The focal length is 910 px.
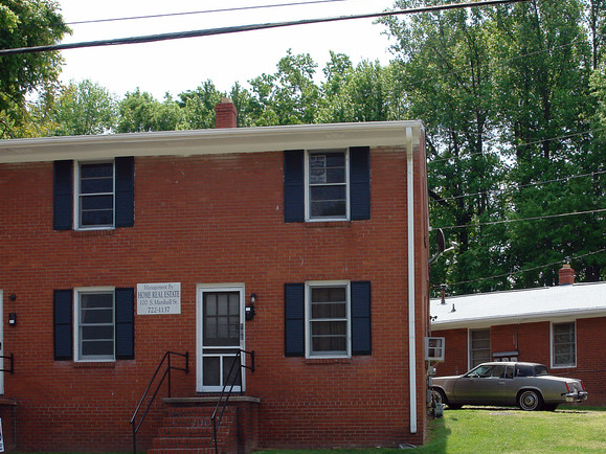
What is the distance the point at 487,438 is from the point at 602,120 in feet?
98.4

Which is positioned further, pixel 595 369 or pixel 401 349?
pixel 595 369

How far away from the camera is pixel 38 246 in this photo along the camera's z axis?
18817 millimetres

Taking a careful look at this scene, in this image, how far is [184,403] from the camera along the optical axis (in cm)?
1677

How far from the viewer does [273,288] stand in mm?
17708

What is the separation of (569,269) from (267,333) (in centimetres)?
2122

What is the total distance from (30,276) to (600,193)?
32318 millimetres

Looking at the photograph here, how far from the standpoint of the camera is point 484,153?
48565 mm

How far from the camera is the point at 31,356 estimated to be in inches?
729

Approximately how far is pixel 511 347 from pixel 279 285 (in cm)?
1460

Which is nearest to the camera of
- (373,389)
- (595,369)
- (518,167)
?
(373,389)

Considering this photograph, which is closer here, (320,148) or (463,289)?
(320,148)

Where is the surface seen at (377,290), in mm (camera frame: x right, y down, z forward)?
(1419, 1207, 17286)

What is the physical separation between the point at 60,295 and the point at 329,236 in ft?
18.1

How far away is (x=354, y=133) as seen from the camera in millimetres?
17330

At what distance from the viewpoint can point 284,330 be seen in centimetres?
1754

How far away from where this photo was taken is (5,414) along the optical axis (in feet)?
59.4

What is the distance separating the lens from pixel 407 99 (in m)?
49.2

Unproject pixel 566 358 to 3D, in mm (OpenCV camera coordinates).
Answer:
(8539, 4253, 28811)

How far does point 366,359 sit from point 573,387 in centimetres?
943

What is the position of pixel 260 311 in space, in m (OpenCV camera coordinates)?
(-0.82, 1.63, 17.72)

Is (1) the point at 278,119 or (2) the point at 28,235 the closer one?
(2) the point at 28,235

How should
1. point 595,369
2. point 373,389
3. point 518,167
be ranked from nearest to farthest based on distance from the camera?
point 373,389
point 595,369
point 518,167
